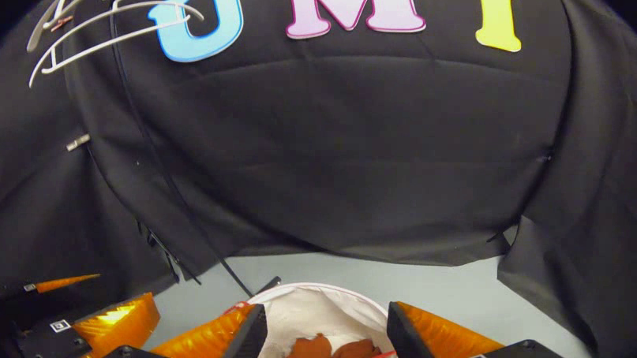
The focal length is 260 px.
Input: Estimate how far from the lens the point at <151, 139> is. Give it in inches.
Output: roughly 30.1 inches
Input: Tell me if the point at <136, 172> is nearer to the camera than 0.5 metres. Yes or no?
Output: no
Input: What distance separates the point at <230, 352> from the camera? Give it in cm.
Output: roughly 8.5 centimetres
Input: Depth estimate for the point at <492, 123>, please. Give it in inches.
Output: roughly 24.4 inches
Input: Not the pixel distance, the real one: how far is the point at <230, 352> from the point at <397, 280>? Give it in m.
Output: roughly 1.096 metres
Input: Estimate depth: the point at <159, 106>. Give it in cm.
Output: roughly 68.9 centimetres
